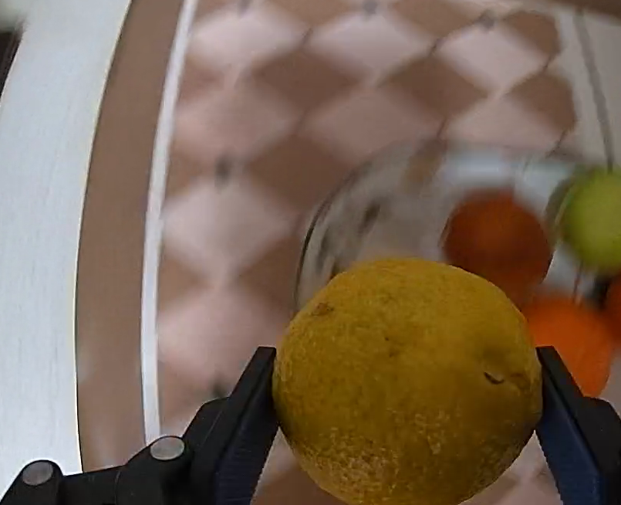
how far away is the surface at (x=611, y=123) from the camera in this shot
Answer in cm. Answer in a sentence.

The camera depth at the surface at (x=611, y=123) is 28.0 centimetres.

Please report the distance between the lens and the surface at (x=433, y=194). Answer in cm. Answer in a sentence.

The distance from the camera to the surface at (x=433, y=194) is 24.9 centimetres.

distance camera the surface at (x=15, y=79)
Answer in cm. Answer in a sentence.

Looking through the camera, the surface at (x=15, y=79) is about 27.1 centimetres away.

Which one is more in the foreground, the surface at (x=356, y=381) or the surface at (x=177, y=85)? Answer in a sentence.

Comparing the surface at (x=356, y=381) and the surface at (x=177, y=85), the smaller distance from the camera belongs to the surface at (x=356, y=381).

Please report the distance between the lens and the surface at (x=57, y=92). Answer in cm. Answer in a sentence.

The distance from the camera to the surface at (x=57, y=92) is 27.0 centimetres.

How far off is the surface at (x=51, y=350) from whoever took this picture? Answer in cm. Answer in a sentence.

The distance between the camera and the surface at (x=51, y=350) comes out to 24.2 centimetres.

